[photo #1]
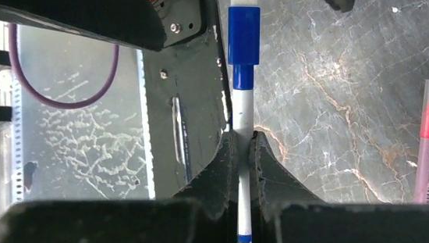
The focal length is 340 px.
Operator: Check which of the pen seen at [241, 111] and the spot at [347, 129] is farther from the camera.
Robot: spot at [347, 129]
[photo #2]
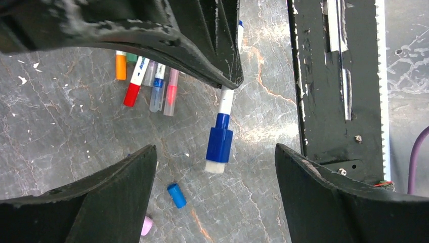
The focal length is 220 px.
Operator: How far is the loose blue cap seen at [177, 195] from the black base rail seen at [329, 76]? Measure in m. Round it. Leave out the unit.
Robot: 0.26
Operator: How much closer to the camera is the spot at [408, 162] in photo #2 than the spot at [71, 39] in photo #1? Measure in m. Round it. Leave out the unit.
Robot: 0.20
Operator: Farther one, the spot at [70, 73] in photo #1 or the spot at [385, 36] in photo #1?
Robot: spot at [70, 73] in photo #1
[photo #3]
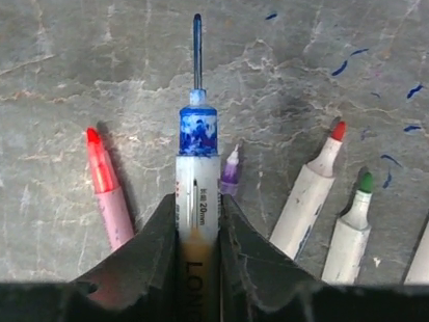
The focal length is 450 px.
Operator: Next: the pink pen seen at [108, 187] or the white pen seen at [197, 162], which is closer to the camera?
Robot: white pen
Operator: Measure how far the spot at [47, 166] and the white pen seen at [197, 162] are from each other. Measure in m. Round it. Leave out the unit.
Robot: 0.10
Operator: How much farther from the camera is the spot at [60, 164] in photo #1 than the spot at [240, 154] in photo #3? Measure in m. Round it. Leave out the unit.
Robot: 0.36
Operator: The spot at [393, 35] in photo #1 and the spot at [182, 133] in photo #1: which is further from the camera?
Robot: spot at [182, 133] in photo #1
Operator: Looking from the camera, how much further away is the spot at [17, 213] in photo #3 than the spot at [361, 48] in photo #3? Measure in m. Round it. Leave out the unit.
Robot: 0.03
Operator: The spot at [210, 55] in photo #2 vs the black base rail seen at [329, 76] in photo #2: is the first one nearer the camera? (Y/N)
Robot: Y
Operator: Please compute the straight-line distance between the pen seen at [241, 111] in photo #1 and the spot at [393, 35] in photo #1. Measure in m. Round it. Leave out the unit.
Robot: 0.16
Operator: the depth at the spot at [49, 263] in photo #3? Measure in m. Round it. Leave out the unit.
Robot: 0.20
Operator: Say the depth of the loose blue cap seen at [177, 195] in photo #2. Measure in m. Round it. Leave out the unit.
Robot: 0.29
